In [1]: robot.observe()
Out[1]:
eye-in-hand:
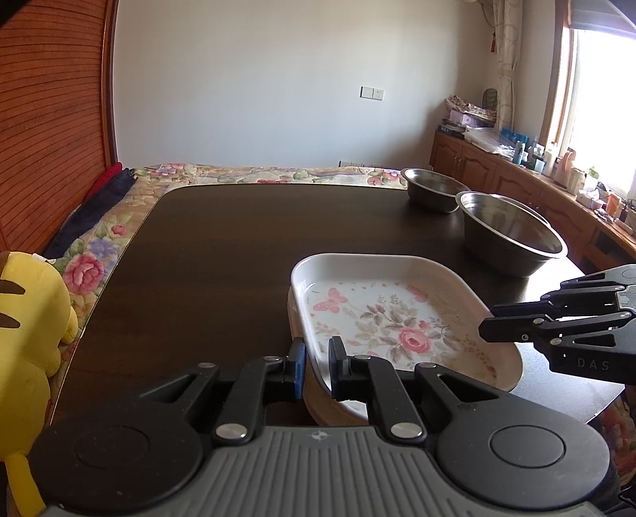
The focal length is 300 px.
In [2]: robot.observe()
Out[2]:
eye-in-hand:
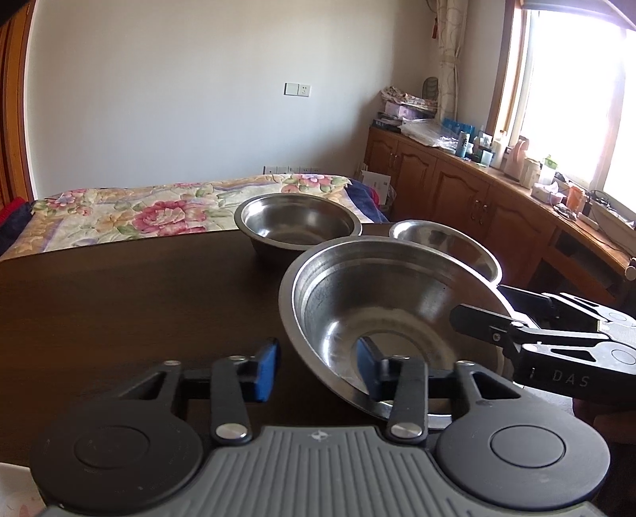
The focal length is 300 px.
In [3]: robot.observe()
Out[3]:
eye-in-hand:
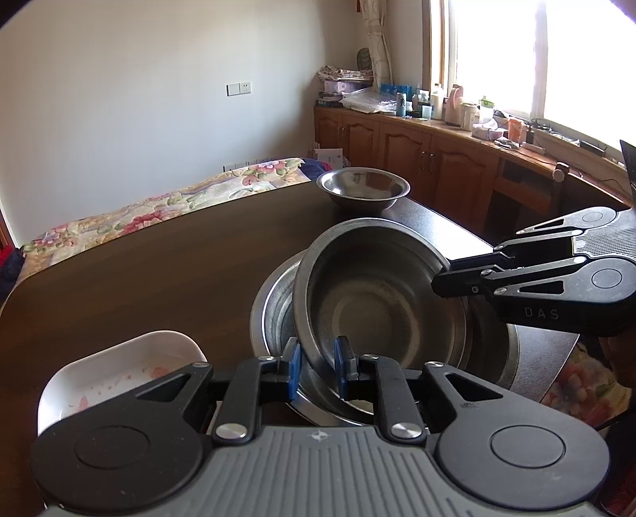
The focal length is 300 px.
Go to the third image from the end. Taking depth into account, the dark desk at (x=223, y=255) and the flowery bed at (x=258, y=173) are 1.1 m apart.
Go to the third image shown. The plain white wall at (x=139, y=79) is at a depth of 1.3 m.
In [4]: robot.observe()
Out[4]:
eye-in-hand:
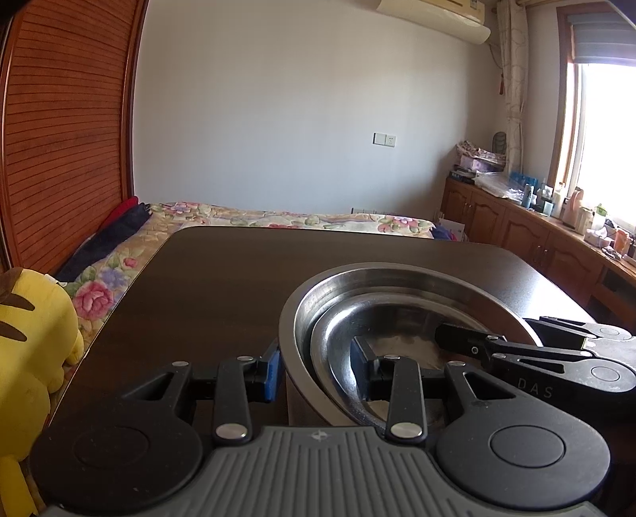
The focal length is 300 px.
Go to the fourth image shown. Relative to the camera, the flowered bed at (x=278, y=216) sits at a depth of 1.3 m.
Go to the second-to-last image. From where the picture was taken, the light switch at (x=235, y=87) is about 1.6 m away.
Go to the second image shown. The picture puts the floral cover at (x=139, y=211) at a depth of 0.9 m.
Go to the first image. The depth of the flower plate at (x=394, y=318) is 0.2 m.
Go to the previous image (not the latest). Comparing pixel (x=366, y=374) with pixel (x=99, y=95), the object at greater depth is pixel (x=99, y=95).
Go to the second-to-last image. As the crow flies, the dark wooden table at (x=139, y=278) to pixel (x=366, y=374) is 0.3 m.
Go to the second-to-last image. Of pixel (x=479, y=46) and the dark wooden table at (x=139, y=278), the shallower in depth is the dark wooden table at (x=139, y=278).
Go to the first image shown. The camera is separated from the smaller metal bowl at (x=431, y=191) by 0.4 m.
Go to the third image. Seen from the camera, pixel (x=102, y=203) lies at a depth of 1.6 m.
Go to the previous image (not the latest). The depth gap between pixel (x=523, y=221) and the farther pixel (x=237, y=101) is 0.6 m.
